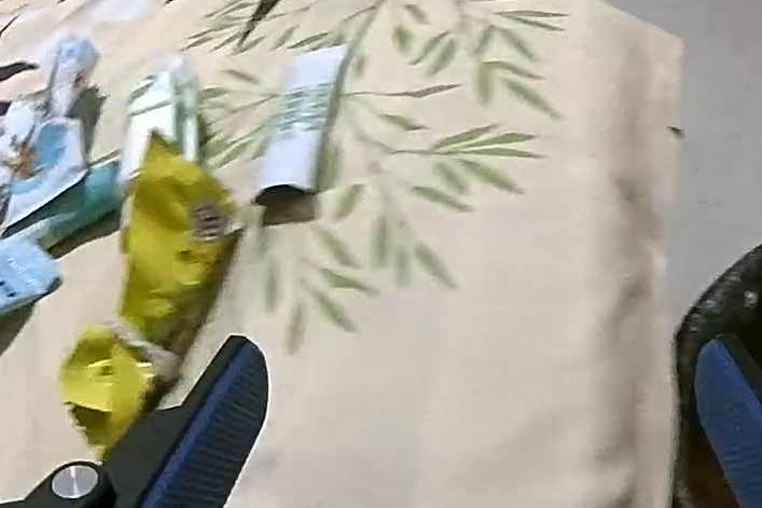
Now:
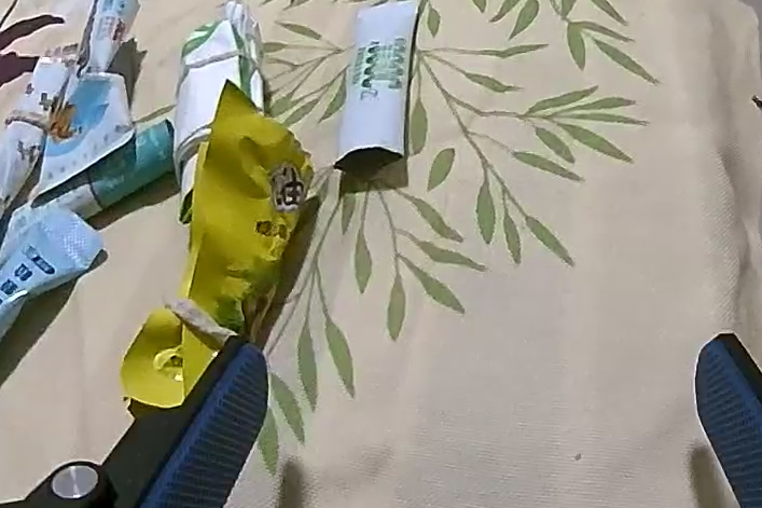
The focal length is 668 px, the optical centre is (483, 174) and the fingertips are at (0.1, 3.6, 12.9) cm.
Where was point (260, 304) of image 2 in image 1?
[181, 322]
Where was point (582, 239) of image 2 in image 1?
[467, 266]
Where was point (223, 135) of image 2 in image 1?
[150, 176]
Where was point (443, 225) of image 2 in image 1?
[344, 254]
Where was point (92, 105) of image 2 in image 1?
[52, 148]
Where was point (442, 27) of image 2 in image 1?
[366, 71]
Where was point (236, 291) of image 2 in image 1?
[159, 311]
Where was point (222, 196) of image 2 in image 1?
[147, 230]
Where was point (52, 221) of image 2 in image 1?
[15, 251]
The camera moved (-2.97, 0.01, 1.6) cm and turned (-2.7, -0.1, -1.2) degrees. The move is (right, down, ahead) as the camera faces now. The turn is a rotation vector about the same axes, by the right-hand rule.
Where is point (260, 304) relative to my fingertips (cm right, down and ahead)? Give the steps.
Same point in image 1: (181, 322)
Lens distortion: too large to triangulate
Estimated depth ≈ 15.6 cm
Right of the camera ≈ -5.5 cm
Down from the camera ≈ 3.2 cm
Offset = (right, down, depth) - fingertips = (-5.5, 3.2, 15.6) - (0.1, 3.6, 12.9) = (-5.6, -0.4, 2.7) cm
Would closing now pinch that exact spot? no
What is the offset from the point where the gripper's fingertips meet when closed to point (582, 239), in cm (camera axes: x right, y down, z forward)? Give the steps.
Same point in image 1: (467, 266)
Lens distortion: small
With the camera's turn undone = (467, 266) rotated by (2.7, 0.1, 1.2) degrees = (467, 234)
Disparity in x = 467 - 582 = -115 px
Pixels from centre = 467 - 483 = -16 px
Depth = (focal length * move right - pixels from centre * move ahead) / disparity = (668 * (-2.97) - (-16) * 1.6) / (-115) = (-1983.96 - (-25.6)) / (-115) = -1958.36 / (-115) = 17.0 cm
Right of the camera = (x - centre x) * depth / focal length = (582 - 483) * 17.0 / 668 = 2.5 cm
Down from the camera = (y - centre y) * depth / focal length = (239 - 174) * 17.0 / 668 = 1.7 cm
Offset = (right, down, depth) - fingertips = (2.5, 1.7, 17.0) - (0.1, 3.6, 12.9) = (2.4, -1.9, 4.1) cm
Would closing now pinch that exact spot? no
